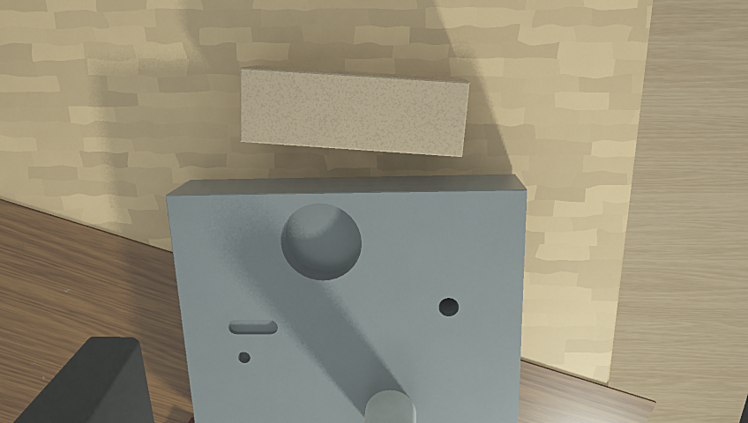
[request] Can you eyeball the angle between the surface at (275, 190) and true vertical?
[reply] 2 deg.
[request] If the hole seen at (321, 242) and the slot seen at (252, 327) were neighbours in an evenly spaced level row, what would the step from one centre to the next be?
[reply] 7 centimetres.
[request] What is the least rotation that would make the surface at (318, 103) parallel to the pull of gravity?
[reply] 90 deg.
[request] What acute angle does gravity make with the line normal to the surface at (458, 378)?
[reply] 0 deg.
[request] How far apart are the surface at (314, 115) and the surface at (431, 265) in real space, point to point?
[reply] 11 centimetres.
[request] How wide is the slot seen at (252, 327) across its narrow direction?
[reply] 1 centimetre.
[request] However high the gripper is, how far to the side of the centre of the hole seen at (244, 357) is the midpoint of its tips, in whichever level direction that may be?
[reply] 17 centimetres.
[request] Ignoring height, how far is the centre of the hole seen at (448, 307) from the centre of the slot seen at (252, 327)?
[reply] 12 centimetres.
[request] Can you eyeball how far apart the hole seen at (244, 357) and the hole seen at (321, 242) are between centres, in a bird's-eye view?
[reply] 9 centimetres.
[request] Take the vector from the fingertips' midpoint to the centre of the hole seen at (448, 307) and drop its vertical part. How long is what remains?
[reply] 10 centimetres.
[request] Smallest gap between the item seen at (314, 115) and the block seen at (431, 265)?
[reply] 2 centimetres.
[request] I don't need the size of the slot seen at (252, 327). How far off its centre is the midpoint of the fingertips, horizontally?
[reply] 15 centimetres.
